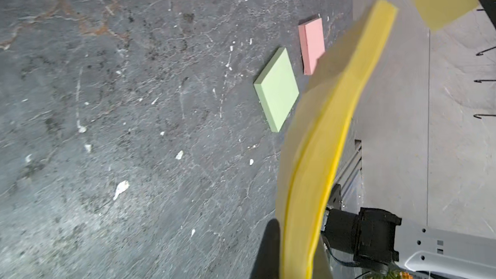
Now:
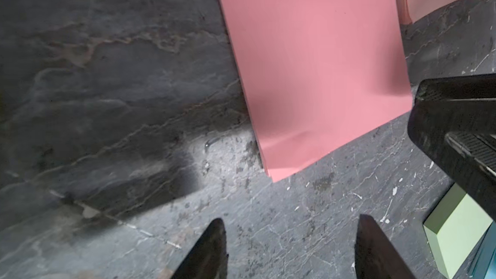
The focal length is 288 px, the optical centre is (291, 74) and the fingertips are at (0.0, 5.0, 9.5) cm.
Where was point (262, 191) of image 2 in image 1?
[155, 2]
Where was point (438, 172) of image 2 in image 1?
[256, 50]
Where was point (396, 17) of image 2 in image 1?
out of view
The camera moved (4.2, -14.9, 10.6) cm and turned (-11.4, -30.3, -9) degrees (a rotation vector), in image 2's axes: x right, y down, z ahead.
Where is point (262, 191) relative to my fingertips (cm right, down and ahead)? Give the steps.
In image 1: (155, 2)
Lens distortion: small
Without the rotation = (155, 2) rotated by (11.4, 30.3, 9) degrees = (330, -63)
Parallax in y = -63 - 191 = -254 px
Pixels from centre = -63 - 74 = -137 px
Depth = (focal length · move down - pixels from centre · move ahead) / parallax = (288 · (-14.9) - (-137) · 10.6) / (-254) = (-4291.2 - (-1452.2)) / (-254) = -2839 / (-254) = 11.2 cm
Right of the camera ≈ -1.1 cm
Down from the camera ≈ 4.2 cm
From the fingertips = (right, down, depth) - fingertips = (-1.1, 4.2, 11.2) - (0.0, 5.0, 9.5) = (-1.1, -0.8, 1.7) cm
If I closed now, would that point be between the fingertips? no
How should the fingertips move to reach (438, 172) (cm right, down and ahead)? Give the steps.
In image 1: (256, 50)
Lens distortion: small
Without the rotation = (256, 50) rotated by (11.4, 30.3, 9) degrees = (427, -8)
Parallax in y = -8 - 172 = -180 px
Pixels from centre = -8 - 74 = -82 px
Depth = (focal length · move down - pixels from centre · move ahead) / parallax = (288 · (-14.9) - (-82) · 10.6) / (-180) = (-4291.2 - (-869.2)) / (-180) = -3422 / (-180) = 19.0 cm
Right of the camera ≈ 9.7 cm
Down from the camera ≈ 6.1 cm
From the fingertips = (right, down, depth) - fingertips = (9.7, 6.1, 19.0) - (0.0, 5.0, 9.5) = (9.7, 1.1, 9.5) cm
If I closed now, would that point be between the fingertips? no
